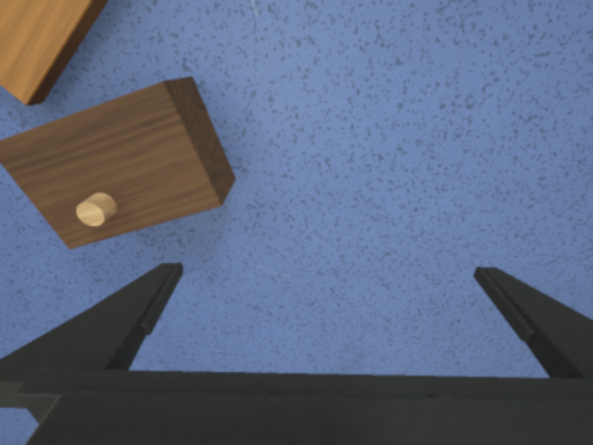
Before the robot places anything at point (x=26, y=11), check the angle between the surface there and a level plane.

0 degrees.

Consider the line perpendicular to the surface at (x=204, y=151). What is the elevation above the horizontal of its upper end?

0 degrees.

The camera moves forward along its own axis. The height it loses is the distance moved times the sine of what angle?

61 degrees.

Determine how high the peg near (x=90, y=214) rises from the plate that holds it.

1.0 centimeters.

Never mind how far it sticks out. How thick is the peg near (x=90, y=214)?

1.1 centimeters.

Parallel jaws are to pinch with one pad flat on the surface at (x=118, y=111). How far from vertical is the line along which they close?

0 degrees.

